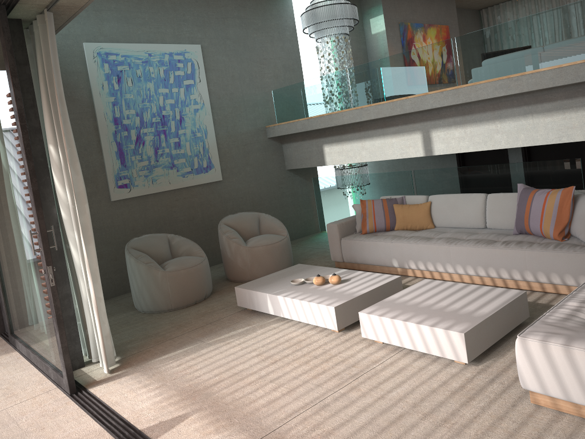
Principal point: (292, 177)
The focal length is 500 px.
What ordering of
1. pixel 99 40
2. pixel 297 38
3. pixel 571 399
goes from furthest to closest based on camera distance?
pixel 297 38 → pixel 99 40 → pixel 571 399

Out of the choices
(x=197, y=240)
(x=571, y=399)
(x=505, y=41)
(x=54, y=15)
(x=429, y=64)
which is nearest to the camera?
(x=571, y=399)

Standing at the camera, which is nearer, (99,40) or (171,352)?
(171,352)

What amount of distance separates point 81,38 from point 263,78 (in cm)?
291

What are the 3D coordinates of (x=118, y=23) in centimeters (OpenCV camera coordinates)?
(-233, -206, 676)

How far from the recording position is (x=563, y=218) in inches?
177

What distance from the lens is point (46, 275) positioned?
12.3ft

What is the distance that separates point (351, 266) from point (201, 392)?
2.93m

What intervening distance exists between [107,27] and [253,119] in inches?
101

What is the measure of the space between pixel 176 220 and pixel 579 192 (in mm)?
4993

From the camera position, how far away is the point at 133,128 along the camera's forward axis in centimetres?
679

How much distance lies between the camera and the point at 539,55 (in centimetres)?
514

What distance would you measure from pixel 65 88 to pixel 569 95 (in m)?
5.73

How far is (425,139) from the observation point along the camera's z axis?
6.40 meters

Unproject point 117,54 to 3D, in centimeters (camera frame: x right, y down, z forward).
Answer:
(-232, -163, 670)

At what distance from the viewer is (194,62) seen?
7.45 meters

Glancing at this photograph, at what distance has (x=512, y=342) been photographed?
3550 millimetres

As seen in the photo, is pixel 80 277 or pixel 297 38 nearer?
pixel 80 277

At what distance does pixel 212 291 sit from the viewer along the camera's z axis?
6111 millimetres

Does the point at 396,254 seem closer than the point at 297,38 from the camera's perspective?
Yes

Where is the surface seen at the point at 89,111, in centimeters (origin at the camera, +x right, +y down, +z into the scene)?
(-260, -83, 645)

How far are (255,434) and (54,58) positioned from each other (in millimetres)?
3139

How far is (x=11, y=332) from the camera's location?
5219 millimetres
